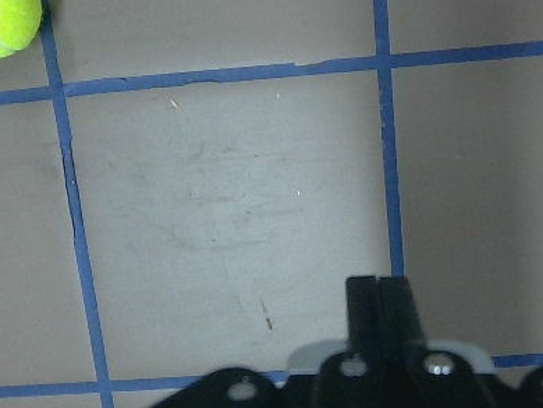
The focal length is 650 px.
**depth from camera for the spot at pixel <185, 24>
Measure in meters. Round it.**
0.46 m

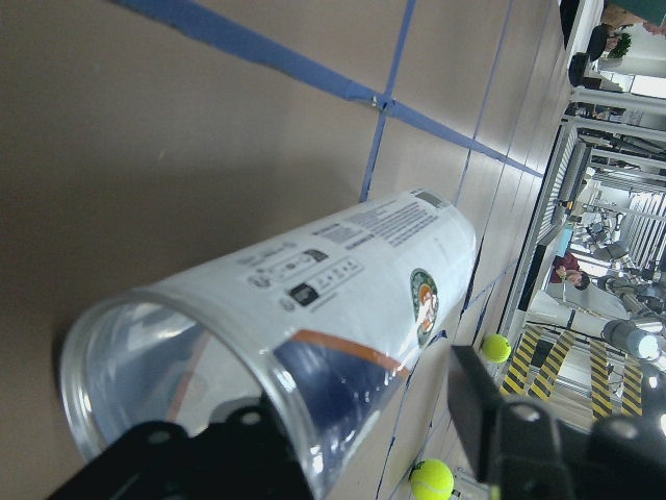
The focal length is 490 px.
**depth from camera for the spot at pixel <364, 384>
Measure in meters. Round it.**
0.13 m

